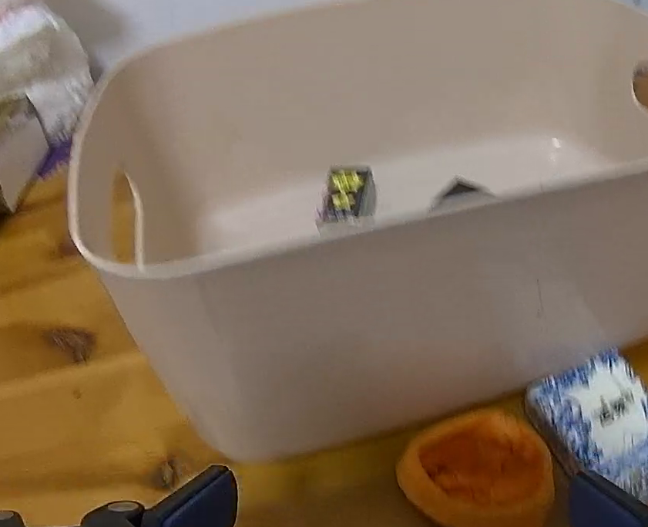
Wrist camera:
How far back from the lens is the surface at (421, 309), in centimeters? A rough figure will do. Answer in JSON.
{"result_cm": 17}

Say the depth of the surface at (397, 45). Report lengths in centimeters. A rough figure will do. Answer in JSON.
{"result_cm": 32}

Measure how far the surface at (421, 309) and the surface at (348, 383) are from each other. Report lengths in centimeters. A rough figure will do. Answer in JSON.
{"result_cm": 4}

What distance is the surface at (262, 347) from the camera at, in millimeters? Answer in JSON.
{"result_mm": 165}

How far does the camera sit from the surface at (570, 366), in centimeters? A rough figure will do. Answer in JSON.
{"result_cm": 22}

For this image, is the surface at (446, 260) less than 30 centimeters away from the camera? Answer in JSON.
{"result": true}

